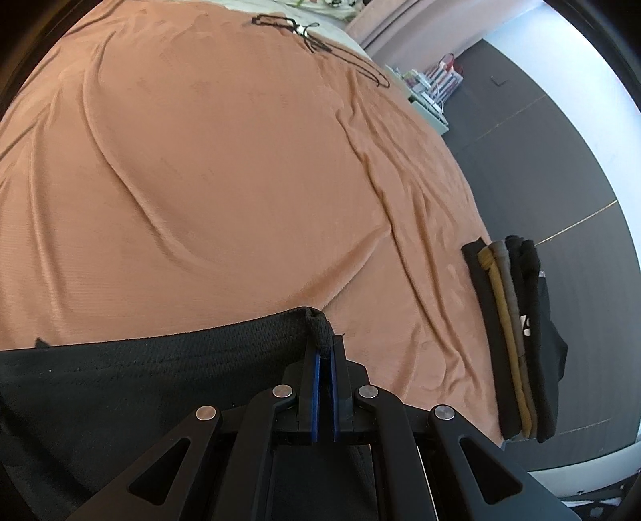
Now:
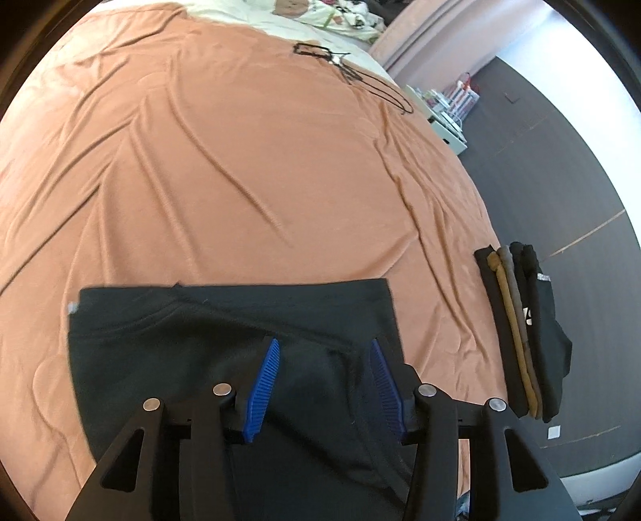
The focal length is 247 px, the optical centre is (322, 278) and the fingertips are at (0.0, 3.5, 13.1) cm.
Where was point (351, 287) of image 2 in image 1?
[267, 325]
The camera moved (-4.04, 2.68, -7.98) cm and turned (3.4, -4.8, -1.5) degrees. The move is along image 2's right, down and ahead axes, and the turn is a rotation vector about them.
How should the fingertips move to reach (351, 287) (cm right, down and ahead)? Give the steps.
Same point in image 1: (267, 325)
Lens distortion: small
Without the rotation = (267, 325) rotated by (-3.4, 4.8, 1.5) degrees = (286, 338)
Parallax in x = 286 − 351 = -65 px
Pixels from centre = 286 − 322 = -36 px
Depth = (focal length × move right − pixels from centre × move ahead) ÷ parallax = (247 × (-4.04) − (-36) × (-7.98)) ÷ (-65) = (-997.88 − 287.28) ÷ (-65) = -1285.16 ÷ (-65) = 19.8 cm
Right of the camera = (x − centre x) × depth ÷ focal length = (351 − 322) × 19.8 ÷ 247 = 2.3 cm
Down from the camera = (y − centre y) × depth ÷ focal length = (287 − 278) × 19.8 ÷ 247 = 0.7 cm
Offset = (right, down, depth) − fingertips = (2.3, 0.7, 19.8) − (0.0, 3.5, 13.1) = (2.3, -2.8, 6.7) cm
Would the fingertips close on that exact spot? no
